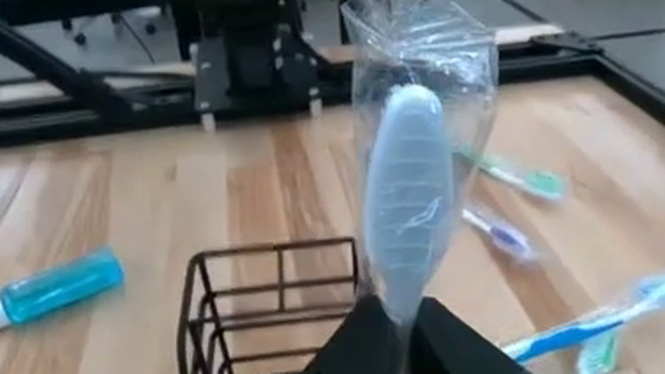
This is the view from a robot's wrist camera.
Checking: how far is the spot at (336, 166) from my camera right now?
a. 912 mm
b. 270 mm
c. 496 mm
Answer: c.
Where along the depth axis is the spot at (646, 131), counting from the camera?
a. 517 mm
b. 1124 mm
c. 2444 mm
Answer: a.
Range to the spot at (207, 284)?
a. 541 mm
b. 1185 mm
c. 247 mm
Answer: c.
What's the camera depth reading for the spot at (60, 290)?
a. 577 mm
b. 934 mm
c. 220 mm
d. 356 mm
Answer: d.
